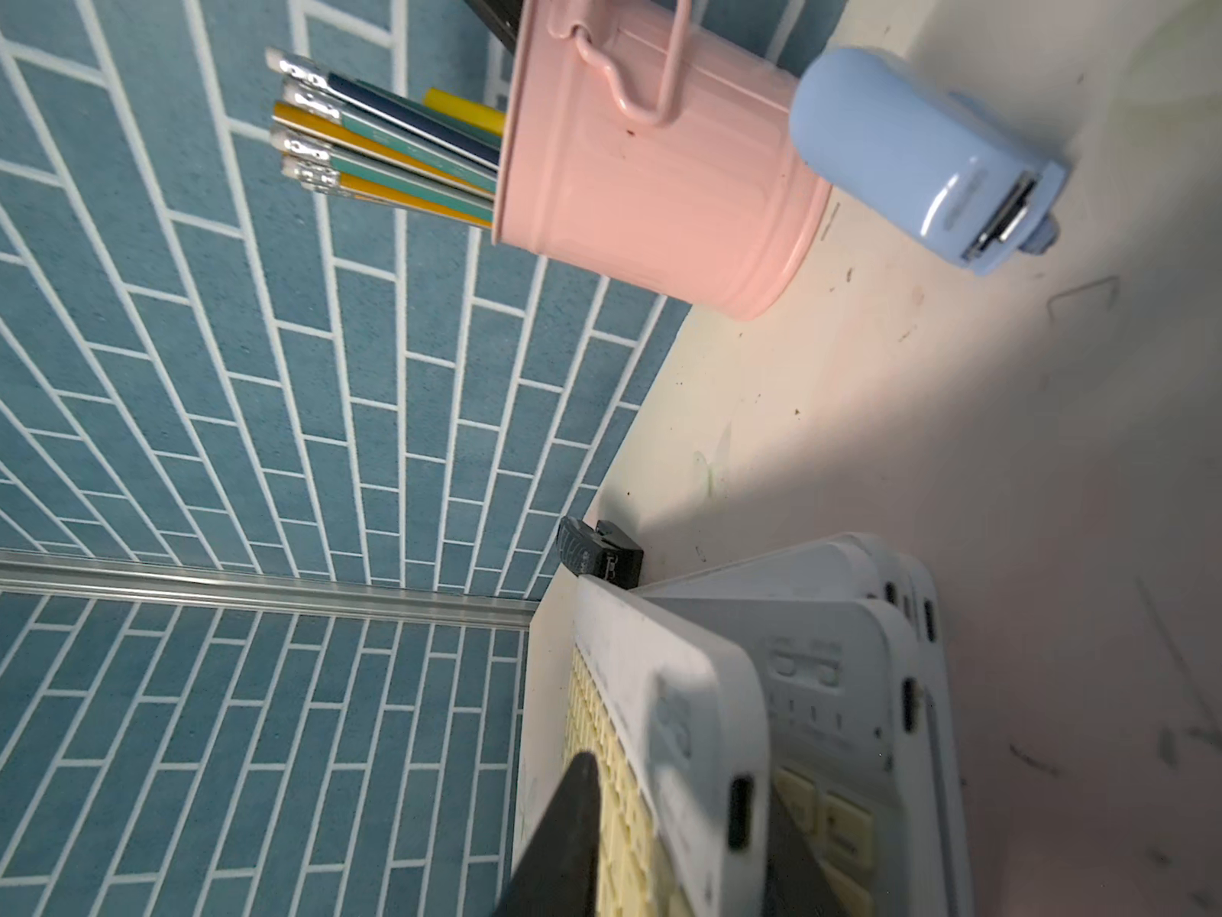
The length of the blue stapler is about 6.7cm.
